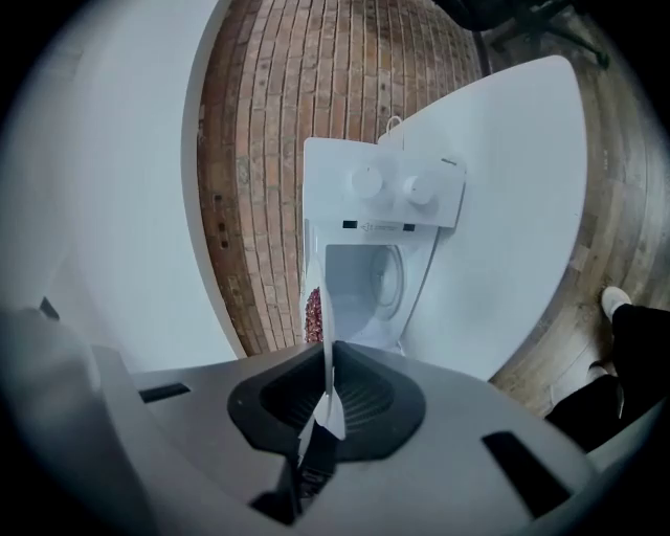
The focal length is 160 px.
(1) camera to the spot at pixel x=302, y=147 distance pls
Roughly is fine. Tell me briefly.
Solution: Around 480 mm.
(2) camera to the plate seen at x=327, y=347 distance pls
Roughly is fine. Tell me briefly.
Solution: Around 96 mm.
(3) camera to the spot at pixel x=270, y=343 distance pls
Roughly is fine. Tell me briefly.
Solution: Around 896 mm.
